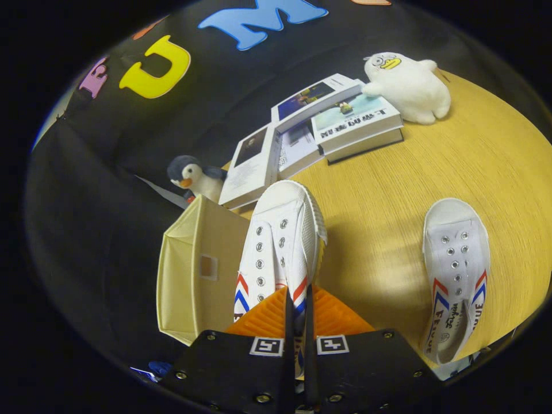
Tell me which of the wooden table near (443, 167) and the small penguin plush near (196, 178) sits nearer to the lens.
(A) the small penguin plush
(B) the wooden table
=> (B)
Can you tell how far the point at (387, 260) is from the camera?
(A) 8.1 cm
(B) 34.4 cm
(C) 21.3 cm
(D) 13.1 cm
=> (C)
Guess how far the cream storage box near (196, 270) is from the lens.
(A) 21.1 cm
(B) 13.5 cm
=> (A)
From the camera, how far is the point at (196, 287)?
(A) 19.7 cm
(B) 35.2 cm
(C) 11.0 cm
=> (A)
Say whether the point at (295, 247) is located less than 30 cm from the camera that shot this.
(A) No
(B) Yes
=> (B)
